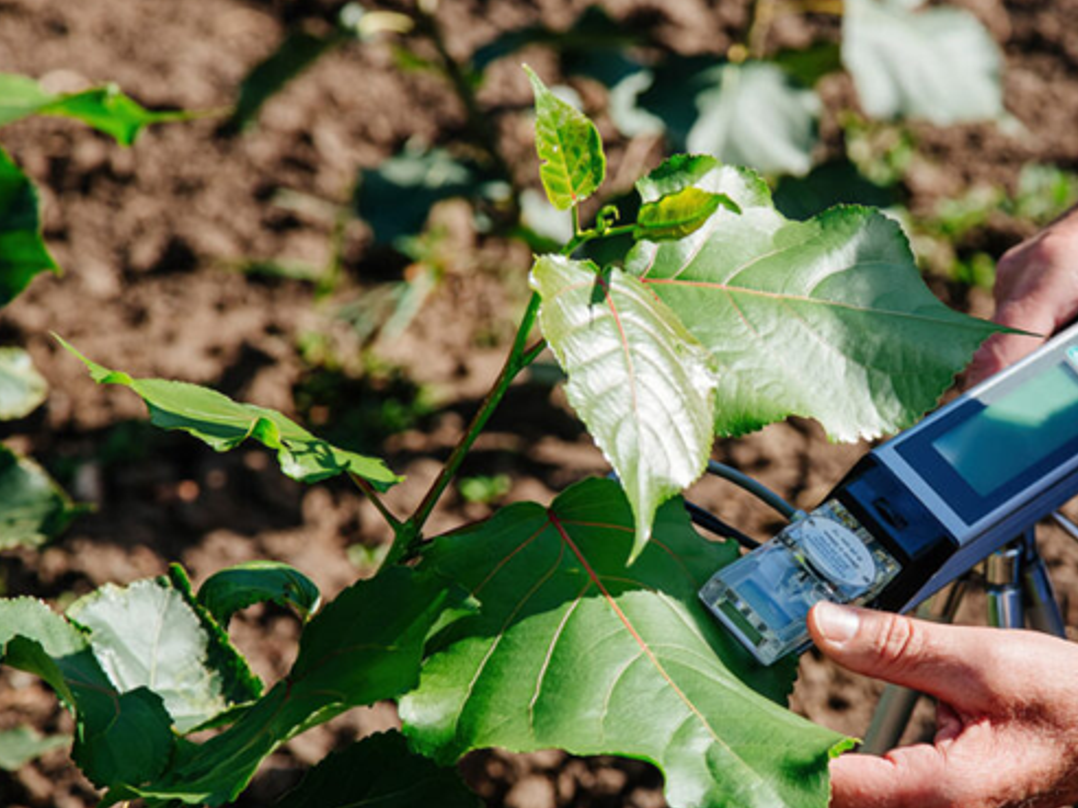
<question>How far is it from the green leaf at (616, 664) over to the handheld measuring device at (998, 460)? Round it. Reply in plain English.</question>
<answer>Roughly 22 centimeters in a straight line.</answer>
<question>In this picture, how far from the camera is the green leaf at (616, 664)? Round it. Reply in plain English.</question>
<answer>About 81 centimeters from the camera.</answer>
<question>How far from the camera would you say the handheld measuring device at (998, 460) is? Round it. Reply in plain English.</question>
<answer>Looks like 92 centimeters.</answer>
